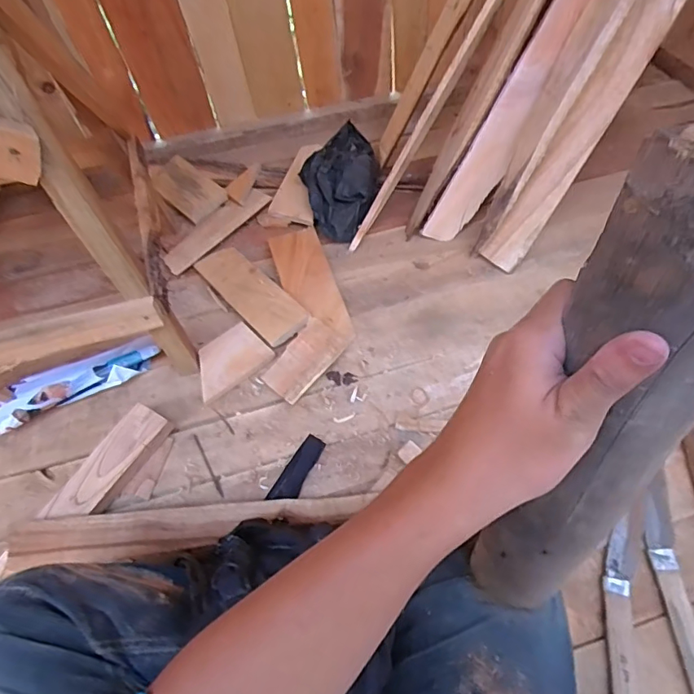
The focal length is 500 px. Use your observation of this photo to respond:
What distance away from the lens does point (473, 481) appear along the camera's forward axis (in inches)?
9.32

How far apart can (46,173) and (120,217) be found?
1.797 feet

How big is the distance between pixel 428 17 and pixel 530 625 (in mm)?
1169

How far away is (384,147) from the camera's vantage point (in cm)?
103.9

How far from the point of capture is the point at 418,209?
3.182 feet

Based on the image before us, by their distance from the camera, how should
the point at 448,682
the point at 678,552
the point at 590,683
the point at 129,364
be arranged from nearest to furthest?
the point at 448,682 → the point at 590,683 → the point at 678,552 → the point at 129,364

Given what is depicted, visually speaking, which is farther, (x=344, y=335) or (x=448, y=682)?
(x=344, y=335)

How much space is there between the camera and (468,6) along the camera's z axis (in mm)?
856

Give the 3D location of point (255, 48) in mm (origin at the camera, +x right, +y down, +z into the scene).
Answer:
(-194, -624, 1038)

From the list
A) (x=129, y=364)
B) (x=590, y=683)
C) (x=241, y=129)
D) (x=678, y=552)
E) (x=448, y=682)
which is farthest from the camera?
(x=241, y=129)

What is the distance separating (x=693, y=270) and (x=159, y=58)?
107.0 centimetres

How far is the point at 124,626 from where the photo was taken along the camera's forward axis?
1.437 feet

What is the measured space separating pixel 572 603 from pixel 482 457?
0.534 meters

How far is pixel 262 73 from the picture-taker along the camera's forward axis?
3.587ft

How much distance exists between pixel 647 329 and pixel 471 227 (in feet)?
2.639

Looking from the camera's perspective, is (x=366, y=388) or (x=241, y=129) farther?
(x=241, y=129)

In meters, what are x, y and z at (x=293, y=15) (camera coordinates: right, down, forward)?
(-0.111, -0.672, 1.010)

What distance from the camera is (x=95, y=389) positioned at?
78.4cm

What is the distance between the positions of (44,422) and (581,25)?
102.2 centimetres

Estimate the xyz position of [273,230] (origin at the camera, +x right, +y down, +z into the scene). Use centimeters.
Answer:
(-14.9, -23.0, 98.6)

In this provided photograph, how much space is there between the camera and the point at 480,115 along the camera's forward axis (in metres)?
0.852

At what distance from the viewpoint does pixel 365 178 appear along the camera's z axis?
38.02 inches

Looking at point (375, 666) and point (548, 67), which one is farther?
point (548, 67)
